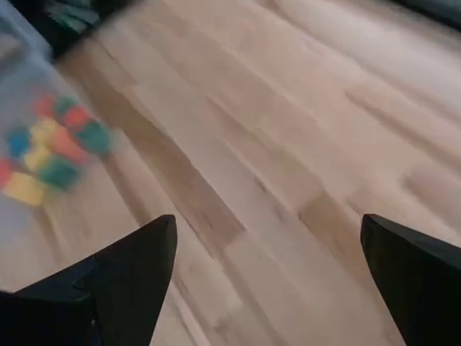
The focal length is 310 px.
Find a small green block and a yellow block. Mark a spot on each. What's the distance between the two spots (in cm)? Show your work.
Small green block: pixel (59, 173), depth ≈ 40.3 cm
Yellow block: pixel (24, 188), depth ≈ 40.9 cm
Offset across the image ≈ 5.4 cm
Depth offset = 40.9 − 40.3 = 0.6 cm
Distance = √(offset across the image² + depth offset²) = √(5.4² + 0.6²) = 5.4 cm
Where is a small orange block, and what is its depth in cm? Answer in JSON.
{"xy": [76, 152], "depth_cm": 41.5}
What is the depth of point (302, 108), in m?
0.36
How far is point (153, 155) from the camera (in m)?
0.38
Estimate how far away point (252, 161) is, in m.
0.34
